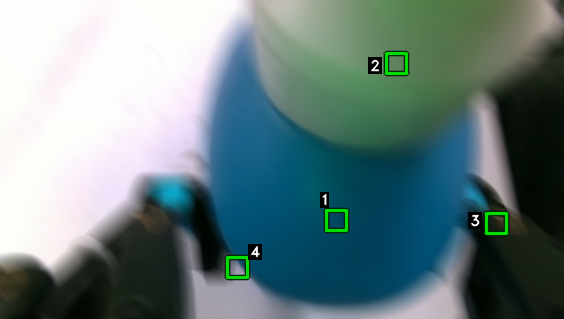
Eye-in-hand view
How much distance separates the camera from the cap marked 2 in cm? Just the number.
4.4
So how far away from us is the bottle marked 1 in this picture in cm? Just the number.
6.4
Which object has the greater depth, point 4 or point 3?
point 4
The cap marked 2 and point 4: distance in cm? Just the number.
18.1
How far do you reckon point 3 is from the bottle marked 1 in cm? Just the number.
4.2
